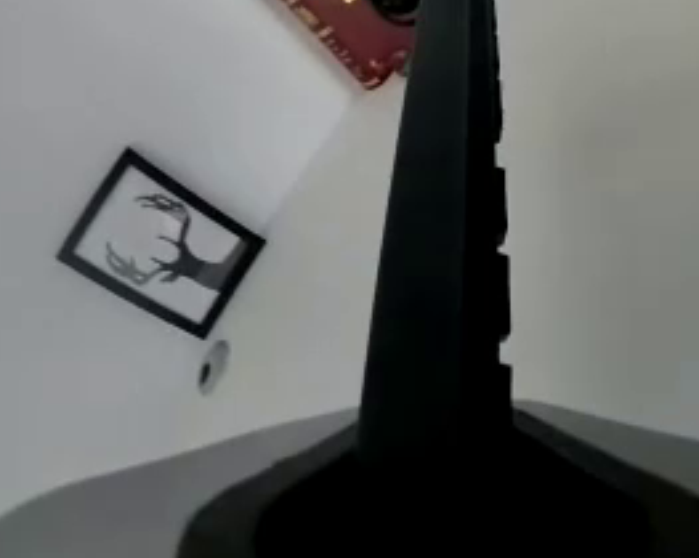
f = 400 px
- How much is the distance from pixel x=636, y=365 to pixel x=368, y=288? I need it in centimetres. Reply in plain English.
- The 3D distance between pixel x=636, y=365 and pixel x=368, y=288 comes to 22 cm.
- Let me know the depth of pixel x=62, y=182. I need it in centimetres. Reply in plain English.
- Pixel x=62, y=182 appears at a camera distance of 42 cm.
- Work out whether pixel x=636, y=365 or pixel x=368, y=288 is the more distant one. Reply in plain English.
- Seen from the camera, of pixel x=636, y=365 and pixel x=368, y=288 the further one is pixel x=368, y=288.
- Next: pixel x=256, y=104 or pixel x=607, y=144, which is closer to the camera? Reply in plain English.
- Of the two, pixel x=256, y=104 and pixel x=607, y=144, the one nearest the camera is pixel x=607, y=144.
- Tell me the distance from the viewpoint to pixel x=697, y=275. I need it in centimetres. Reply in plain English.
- The distance from the camera to pixel x=697, y=275 is 16 cm.
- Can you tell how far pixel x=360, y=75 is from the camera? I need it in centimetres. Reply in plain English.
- The distance from the camera to pixel x=360, y=75 is 52 cm.
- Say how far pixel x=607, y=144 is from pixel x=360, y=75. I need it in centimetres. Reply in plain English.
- As the crow flies, pixel x=607, y=144 to pixel x=360, y=75 is 39 cm.
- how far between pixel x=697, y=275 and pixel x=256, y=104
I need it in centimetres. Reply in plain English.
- In the real scene, pixel x=697, y=275 and pixel x=256, y=104 are separated by 51 cm, point to point.
